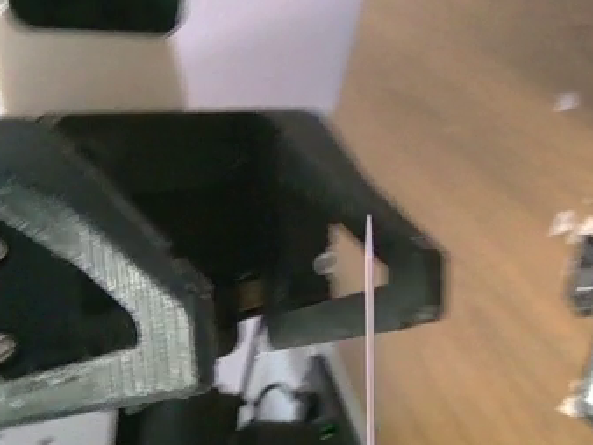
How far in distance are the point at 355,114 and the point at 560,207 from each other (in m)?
0.306

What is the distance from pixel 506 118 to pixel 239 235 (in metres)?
0.183

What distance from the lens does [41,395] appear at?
0.138 metres

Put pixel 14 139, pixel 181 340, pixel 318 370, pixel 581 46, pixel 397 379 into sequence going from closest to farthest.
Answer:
pixel 181 340 → pixel 14 139 → pixel 581 46 → pixel 397 379 → pixel 318 370

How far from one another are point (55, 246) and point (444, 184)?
0.938 ft

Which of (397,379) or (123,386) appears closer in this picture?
(123,386)

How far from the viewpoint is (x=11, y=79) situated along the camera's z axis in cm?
16.7

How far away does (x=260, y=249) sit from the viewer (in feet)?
0.638

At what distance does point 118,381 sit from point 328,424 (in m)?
0.367

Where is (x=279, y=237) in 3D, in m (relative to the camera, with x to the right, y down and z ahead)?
(-0.004, 0.004, 0.184)

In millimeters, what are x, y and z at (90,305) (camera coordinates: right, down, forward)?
(-45, 18, 155)

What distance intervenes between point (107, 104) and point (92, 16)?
2.1 cm

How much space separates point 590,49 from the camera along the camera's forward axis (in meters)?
0.269

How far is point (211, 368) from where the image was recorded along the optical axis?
0.108 m

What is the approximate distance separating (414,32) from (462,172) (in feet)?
0.463

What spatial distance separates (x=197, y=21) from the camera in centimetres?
63.1

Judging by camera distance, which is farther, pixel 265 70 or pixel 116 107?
pixel 265 70

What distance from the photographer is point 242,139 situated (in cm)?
18.9

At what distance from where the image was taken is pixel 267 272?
0.193 metres

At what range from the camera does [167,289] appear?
108mm

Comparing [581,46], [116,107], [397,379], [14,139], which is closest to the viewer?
[14,139]

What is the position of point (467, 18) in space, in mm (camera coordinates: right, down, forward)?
(96, -115, 385)

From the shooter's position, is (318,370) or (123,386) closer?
(123,386)
